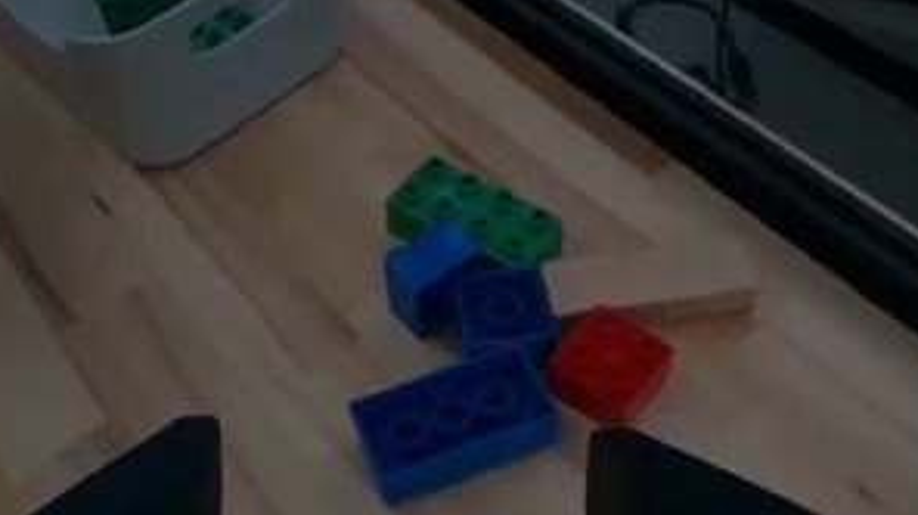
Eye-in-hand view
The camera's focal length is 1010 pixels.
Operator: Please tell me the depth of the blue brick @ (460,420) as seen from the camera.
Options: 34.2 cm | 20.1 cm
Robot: 34.2 cm
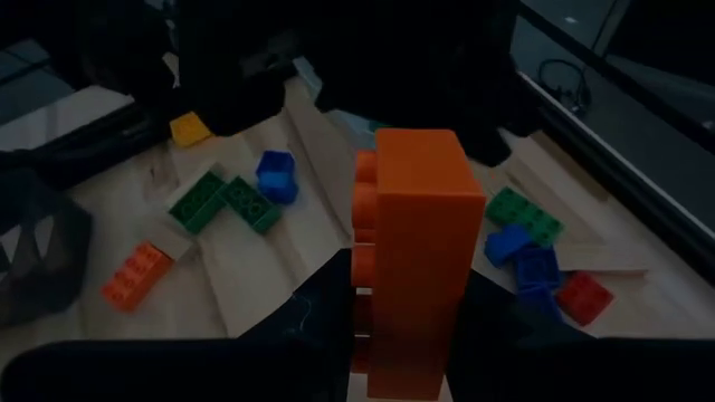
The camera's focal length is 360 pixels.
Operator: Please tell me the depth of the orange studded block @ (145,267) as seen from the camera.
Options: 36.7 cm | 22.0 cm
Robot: 36.7 cm
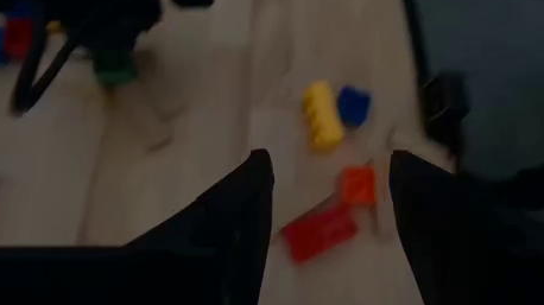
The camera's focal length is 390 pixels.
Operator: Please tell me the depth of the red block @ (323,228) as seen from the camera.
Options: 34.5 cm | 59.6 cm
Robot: 34.5 cm
